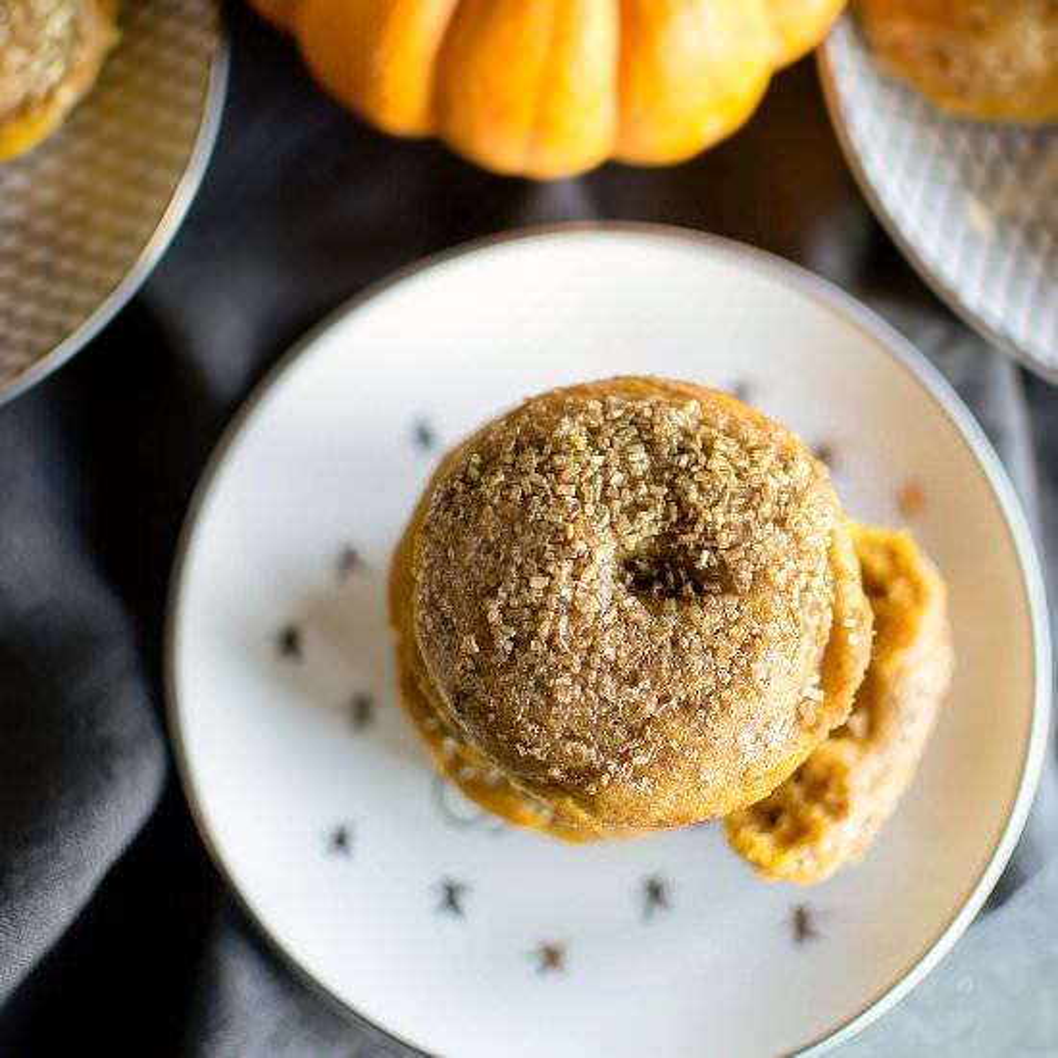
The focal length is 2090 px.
### What is the direct line distance between the point at (843, 243) and the partially visible doughnut at (870, 733) (mm)? Format: JSON
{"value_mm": 105}

### Can you tell how far the partially visible doughnut at (870, 733) is from the camera (mm)? Format: JSON
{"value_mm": 375}

### How far away does the point at (351, 320) sit from the point where this was shot (mm)? Format: JSON
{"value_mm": 391}

### depth of the point at (843, 243)
(in mm) Format: JSON
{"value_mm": 421}

